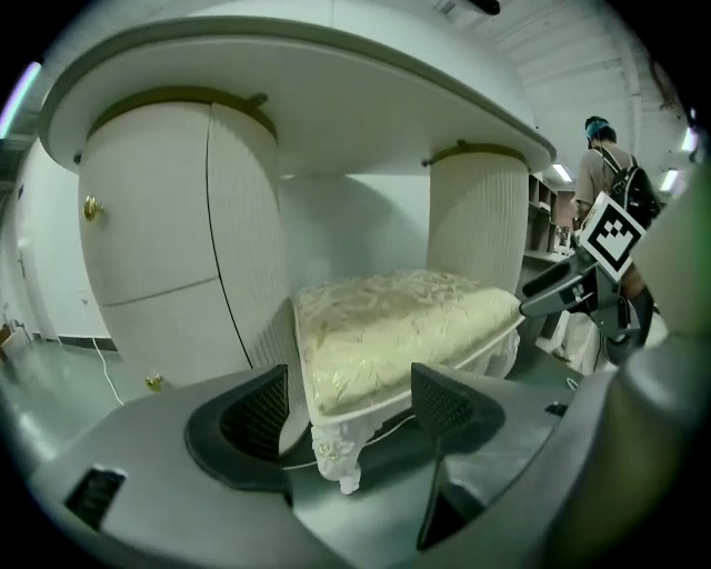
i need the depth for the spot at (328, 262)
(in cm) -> 69.1 centimetres.
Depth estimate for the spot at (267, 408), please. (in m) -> 0.062 metres.
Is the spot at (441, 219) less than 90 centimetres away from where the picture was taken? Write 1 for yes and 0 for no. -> 1
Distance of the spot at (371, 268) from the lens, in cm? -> 74.2 centimetres.
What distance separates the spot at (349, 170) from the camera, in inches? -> 20.6 inches.
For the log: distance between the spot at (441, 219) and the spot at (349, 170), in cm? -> 35.8 centimetres.
